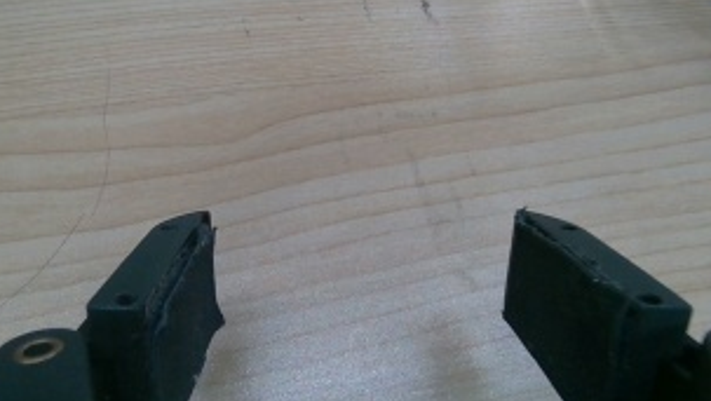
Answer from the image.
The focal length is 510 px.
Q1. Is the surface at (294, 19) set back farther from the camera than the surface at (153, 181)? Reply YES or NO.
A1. YES

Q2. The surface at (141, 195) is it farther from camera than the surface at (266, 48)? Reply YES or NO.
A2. NO

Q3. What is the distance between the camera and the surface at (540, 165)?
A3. 17.1 centimeters

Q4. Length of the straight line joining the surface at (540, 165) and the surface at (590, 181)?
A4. 1.6 centimeters

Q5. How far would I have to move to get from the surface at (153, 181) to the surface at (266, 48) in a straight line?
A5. 6.8 centimeters

